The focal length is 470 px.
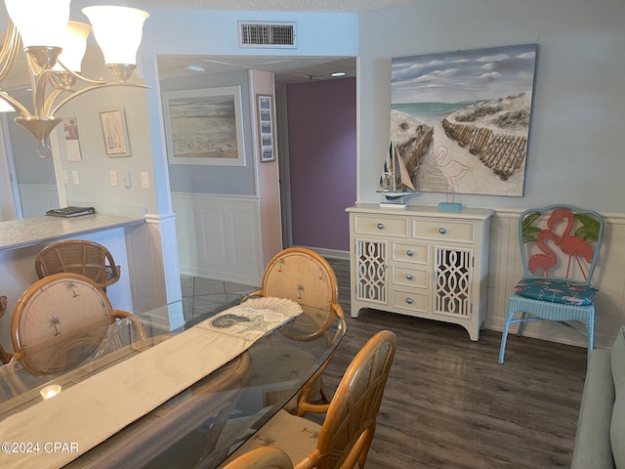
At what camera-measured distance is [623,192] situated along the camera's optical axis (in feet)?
9.57

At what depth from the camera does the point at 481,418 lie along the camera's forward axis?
243 centimetres

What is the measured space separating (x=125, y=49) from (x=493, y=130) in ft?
8.15

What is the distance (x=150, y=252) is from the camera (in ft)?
11.8

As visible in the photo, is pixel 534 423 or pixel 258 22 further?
pixel 258 22

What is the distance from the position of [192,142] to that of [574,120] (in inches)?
134

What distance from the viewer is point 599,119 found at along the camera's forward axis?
292cm

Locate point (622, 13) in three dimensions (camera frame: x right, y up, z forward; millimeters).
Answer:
(1838, 1311, 2760)

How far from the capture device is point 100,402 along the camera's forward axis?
4.59ft

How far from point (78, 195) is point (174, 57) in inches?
59.9

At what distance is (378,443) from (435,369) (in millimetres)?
830

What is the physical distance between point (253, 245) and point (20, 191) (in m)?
3.65

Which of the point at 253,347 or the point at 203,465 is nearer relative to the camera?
the point at 203,465

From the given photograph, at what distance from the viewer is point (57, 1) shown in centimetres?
130

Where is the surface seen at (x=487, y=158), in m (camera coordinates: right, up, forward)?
(1.23, 0.53, 3.26)

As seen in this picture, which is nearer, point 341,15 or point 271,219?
point 341,15

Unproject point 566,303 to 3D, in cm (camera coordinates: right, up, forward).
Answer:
(150, -41, 274)

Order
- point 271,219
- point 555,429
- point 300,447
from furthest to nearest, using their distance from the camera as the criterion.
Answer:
1. point 271,219
2. point 555,429
3. point 300,447

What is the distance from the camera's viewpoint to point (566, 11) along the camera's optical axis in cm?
290

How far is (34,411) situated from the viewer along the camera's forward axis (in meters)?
1.38

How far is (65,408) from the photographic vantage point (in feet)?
4.51

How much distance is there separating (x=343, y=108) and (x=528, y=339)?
312 cm

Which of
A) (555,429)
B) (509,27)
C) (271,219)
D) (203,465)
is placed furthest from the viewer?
(271,219)
